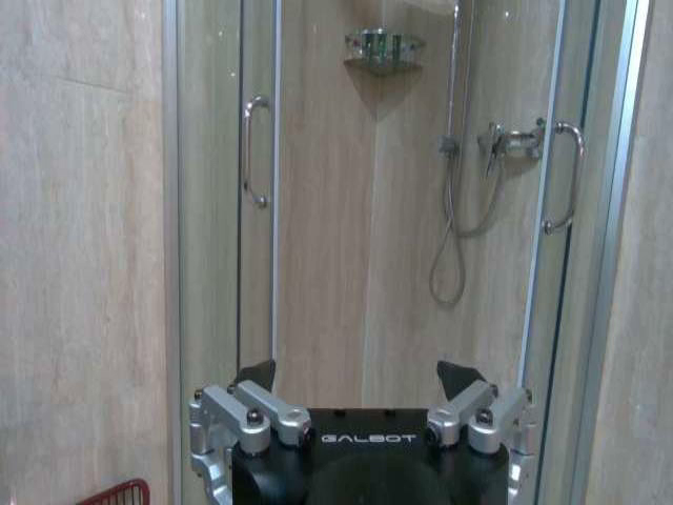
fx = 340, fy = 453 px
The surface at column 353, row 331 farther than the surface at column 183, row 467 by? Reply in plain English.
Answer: Along the depth axis, the surface at column 353, row 331 lies beyond the surface at column 183, row 467 by 1.7 feet.
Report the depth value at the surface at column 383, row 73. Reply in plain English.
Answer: The surface at column 383, row 73 sits 4.5 feet from the camera.
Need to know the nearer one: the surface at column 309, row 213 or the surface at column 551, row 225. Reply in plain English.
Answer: Between the surface at column 551, row 225 and the surface at column 309, row 213, the nearer to the camera turns out to be the surface at column 551, row 225.
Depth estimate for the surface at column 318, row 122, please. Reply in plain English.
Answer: The camera is separated from the surface at column 318, row 122 by 4.1 feet.
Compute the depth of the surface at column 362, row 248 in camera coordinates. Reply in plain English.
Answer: The camera is separated from the surface at column 362, row 248 by 4.8 feet.
